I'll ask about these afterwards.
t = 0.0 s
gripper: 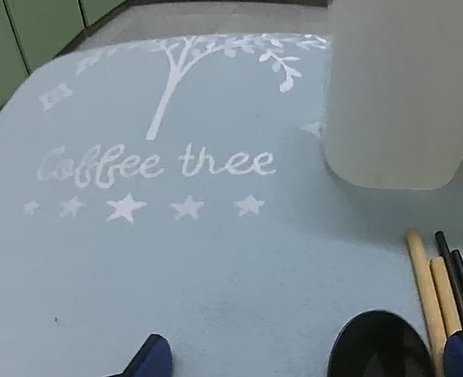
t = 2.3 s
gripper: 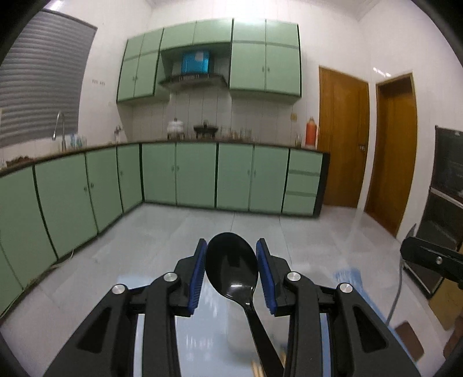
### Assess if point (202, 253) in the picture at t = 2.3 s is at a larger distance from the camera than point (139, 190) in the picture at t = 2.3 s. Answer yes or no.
no

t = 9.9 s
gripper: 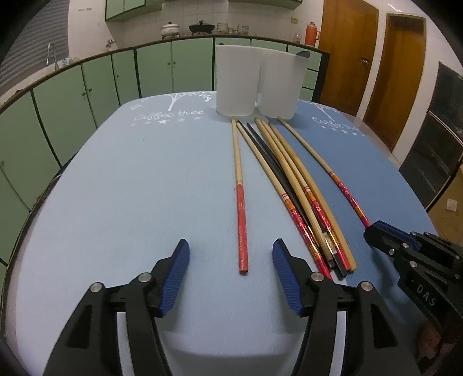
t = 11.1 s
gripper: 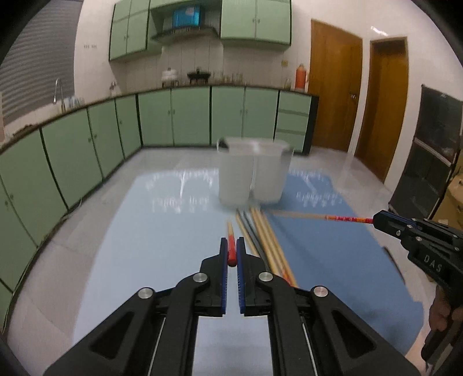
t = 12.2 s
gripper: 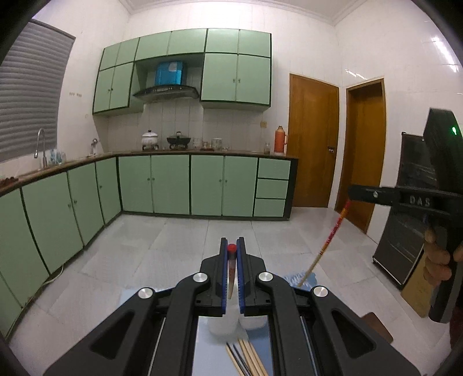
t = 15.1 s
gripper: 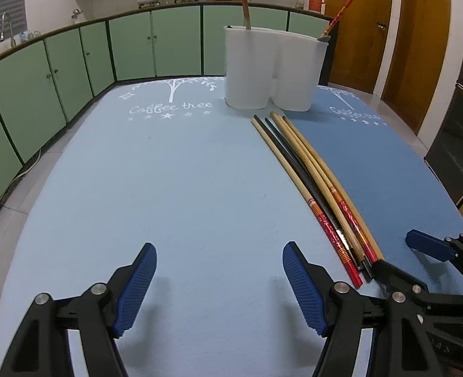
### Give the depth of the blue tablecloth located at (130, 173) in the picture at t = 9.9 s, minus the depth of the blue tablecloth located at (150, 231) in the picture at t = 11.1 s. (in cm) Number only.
-13.3

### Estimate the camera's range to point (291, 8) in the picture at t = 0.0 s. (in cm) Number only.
164.1

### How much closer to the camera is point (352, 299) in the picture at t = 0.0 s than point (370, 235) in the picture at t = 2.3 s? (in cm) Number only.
137.8

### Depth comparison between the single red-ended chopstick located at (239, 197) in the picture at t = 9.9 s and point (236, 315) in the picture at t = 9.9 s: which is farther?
single red-ended chopstick located at (239, 197) in the picture at t = 9.9 s

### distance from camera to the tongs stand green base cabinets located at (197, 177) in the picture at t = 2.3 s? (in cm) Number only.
188.4

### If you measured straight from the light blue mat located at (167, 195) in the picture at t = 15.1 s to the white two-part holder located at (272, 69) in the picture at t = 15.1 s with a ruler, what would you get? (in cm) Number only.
22.6

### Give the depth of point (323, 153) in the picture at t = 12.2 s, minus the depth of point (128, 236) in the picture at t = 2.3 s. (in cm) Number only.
108.2

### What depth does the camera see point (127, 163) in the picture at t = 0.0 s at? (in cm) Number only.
18.5

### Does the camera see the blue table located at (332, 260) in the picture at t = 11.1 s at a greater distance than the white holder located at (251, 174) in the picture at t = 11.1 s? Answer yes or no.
no

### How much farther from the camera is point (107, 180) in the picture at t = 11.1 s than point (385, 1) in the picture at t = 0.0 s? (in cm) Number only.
133.8

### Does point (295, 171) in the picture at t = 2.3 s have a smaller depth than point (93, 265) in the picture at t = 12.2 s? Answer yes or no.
no

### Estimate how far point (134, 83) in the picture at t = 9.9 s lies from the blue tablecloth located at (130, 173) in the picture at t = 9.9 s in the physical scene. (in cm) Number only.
213.6

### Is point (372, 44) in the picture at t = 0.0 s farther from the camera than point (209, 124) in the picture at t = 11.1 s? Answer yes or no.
no

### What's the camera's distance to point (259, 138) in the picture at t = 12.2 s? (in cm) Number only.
231.3

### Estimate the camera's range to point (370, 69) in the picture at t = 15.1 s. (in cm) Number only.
197.9

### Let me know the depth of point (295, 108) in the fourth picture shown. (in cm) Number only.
168.4

